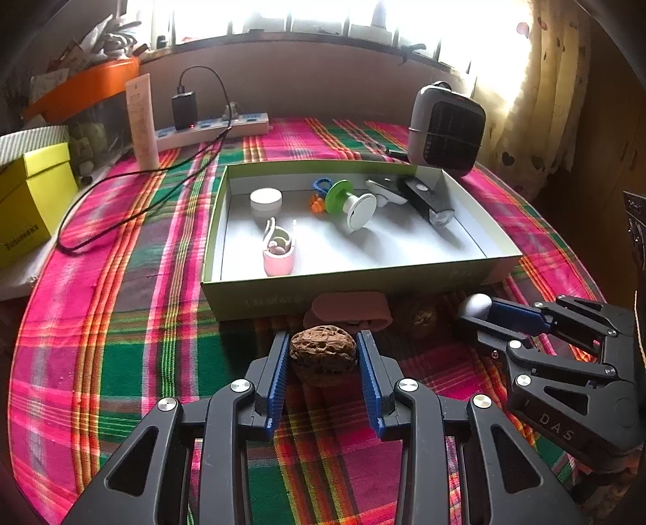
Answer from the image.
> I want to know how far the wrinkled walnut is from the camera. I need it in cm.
9.8 centimetres
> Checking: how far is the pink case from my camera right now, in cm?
12.9 centimetres
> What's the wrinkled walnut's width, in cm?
2.8 centimetres
